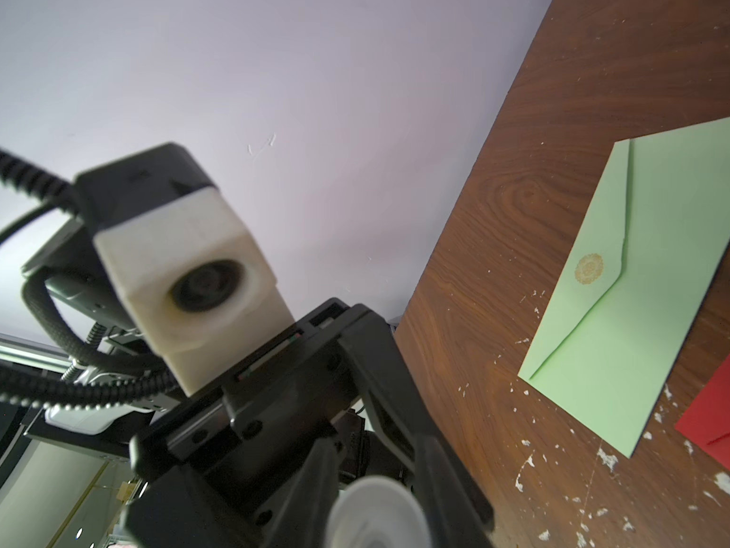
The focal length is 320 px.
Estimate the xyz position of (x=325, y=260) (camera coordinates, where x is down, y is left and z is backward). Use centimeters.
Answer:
(-2.7, 8.6, -69.2)

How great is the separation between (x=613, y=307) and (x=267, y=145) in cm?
56.4

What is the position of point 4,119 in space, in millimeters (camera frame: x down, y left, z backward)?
(-231, 581, -503)

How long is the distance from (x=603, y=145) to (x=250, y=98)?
53.0 centimetres

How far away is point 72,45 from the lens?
0.477m

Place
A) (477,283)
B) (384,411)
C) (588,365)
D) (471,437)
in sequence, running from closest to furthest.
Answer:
(384,411) < (588,365) < (471,437) < (477,283)

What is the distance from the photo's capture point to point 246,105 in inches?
21.88

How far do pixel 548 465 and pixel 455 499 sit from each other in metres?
0.283

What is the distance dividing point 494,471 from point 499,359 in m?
0.116

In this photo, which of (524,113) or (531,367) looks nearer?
(531,367)

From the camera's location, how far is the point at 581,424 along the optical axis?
0.863ft

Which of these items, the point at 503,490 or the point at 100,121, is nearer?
the point at 503,490

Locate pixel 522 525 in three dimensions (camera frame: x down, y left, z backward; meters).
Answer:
(0.211, -0.142, -0.279)

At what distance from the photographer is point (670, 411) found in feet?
0.684

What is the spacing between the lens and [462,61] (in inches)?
21.92

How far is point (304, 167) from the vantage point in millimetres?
608

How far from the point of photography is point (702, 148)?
0.249m

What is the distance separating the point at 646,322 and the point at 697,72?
0.701ft

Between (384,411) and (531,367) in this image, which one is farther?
(531,367)

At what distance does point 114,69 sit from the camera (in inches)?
19.63

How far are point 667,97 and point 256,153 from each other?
570 mm

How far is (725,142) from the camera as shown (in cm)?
23.5

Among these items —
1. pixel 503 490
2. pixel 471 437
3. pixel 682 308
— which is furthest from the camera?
pixel 471 437
